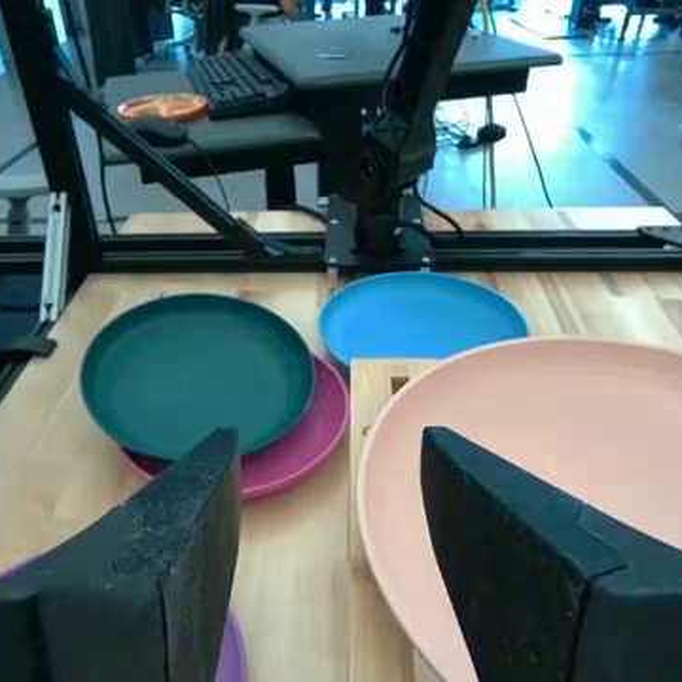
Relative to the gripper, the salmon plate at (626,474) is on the right.
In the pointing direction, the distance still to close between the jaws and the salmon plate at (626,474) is 5 inches.
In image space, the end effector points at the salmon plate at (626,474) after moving down.
